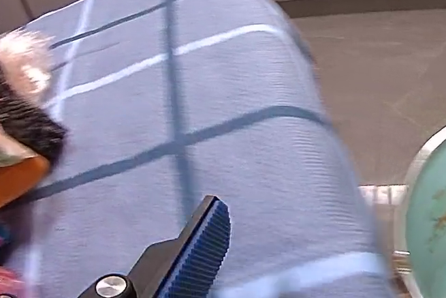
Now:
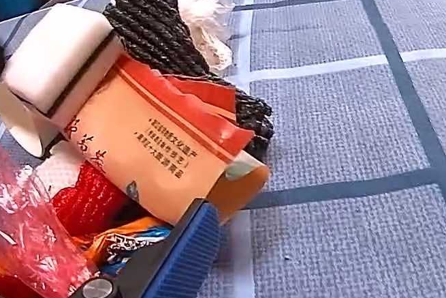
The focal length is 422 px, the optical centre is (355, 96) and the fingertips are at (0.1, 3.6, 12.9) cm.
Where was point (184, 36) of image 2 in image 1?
out of view
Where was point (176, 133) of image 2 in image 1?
out of view
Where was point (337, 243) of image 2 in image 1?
[94, 212]
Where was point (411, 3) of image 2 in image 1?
[204, 1]
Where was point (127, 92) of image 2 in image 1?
out of view
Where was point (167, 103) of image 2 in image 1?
out of view
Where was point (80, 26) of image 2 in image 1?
out of view
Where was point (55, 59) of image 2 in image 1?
out of view
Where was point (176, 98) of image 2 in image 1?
out of view
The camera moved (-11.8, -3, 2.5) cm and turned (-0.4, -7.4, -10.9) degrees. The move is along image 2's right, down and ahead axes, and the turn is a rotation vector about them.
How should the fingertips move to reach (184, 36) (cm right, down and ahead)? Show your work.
In image 1: out of view, so can't triangulate
Depth by eye: about 20.7 cm
Right of the camera: about -9.0 cm
Down from the camera: about -3.1 cm
From the fingertips = (right, down, depth) - fingertips = (-9.0, -3.1, 20.7) - (0.1, 3.6, 12.9) = (-9.1, -6.7, 7.8) cm
If I closed now, would that point be between the fingertips? no
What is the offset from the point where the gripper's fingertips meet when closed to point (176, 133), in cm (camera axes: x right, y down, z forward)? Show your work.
In image 1: out of view, so can't triangulate
Depth by eye: about 15.1 cm
Right of the camera: about -6.9 cm
Down from the camera: about 1.4 cm
From the fingertips = (right, down, depth) - fingertips = (-6.9, 1.4, 15.1) - (0.1, 3.6, 12.9) = (-7.0, -2.2, 2.2) cm
If I closed now, would that point be between the fingertips? no
